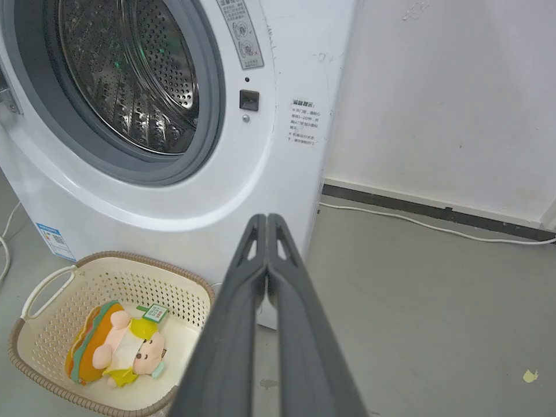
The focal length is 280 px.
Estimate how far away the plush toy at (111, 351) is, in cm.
49.7
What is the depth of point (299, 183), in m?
0.344
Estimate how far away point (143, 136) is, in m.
0.508
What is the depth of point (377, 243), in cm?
81.8
